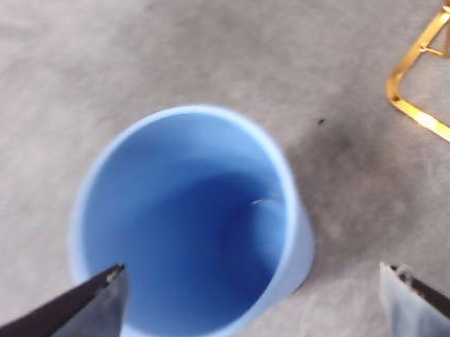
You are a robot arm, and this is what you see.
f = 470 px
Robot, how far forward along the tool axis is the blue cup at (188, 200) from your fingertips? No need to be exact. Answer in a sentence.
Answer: Counting only the direction the gripper points, the blue cup at (188, 200) is ahead of the jaw tips by 11 cm.
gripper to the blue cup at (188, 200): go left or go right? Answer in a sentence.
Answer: To bring the tool in line with the blue cup at (188, 200), nudge it left.
